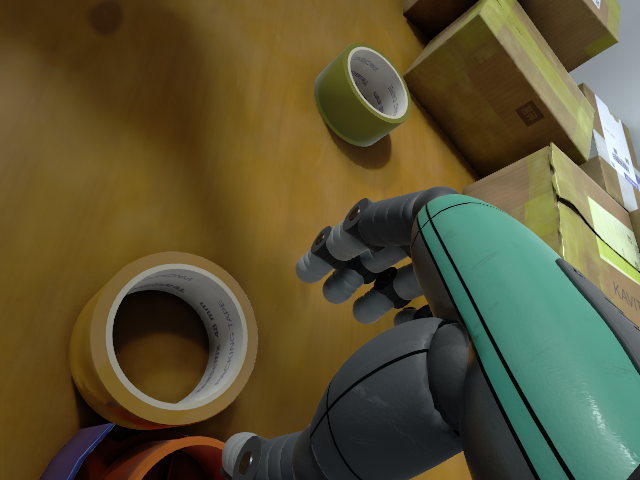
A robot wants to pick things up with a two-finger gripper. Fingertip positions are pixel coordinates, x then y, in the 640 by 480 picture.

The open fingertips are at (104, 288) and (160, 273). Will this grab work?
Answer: No

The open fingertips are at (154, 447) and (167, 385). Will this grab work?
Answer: No

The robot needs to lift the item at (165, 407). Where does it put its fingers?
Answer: [[121, 254], [145, 306]]

